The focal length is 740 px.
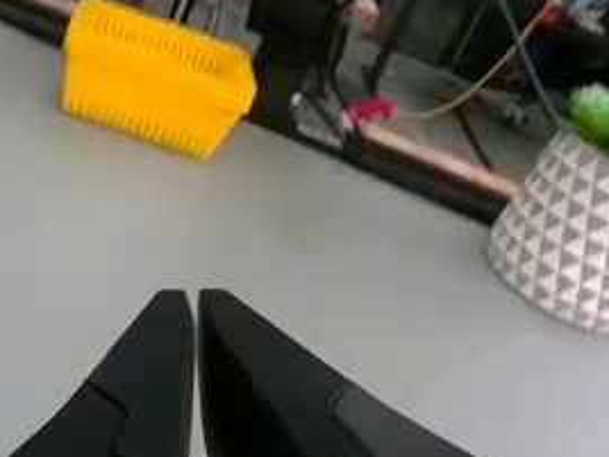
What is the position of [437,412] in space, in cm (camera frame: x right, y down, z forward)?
(7.2, 10.4, 45.0)

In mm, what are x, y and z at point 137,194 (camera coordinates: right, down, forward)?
(-115, -24, 502)

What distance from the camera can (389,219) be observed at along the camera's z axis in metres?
0.66

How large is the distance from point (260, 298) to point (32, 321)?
0.15m

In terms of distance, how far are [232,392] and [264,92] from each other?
2.079 ft

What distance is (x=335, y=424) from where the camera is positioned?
2.79 inches

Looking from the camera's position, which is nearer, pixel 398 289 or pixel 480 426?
pixel 480 426

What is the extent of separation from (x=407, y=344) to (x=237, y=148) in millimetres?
241

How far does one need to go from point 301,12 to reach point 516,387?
0.35 metres

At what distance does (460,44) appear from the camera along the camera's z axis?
4771 mm

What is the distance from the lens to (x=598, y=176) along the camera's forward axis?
0.60 meters

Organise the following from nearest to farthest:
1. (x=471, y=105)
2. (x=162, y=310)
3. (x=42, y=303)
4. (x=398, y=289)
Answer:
(x=162, y=310) < (x=42, y=303) < (x=398, y=289) < (x=471, y=105)

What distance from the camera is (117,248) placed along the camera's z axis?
43.7cm

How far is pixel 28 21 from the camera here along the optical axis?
2.196 ft

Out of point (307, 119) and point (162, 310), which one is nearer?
point (162, 310)

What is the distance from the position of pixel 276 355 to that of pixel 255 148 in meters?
0.59

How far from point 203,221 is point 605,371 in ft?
1.01

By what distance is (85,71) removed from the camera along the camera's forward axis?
0.54 m

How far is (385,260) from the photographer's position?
1.921 ft

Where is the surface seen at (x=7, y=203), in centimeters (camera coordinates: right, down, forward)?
(-17.8, -1.5, 42.3)

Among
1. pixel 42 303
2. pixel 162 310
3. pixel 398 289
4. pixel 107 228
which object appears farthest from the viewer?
pixel 398 289

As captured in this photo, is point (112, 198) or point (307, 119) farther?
point (307, 119)

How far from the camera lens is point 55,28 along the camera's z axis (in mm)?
674
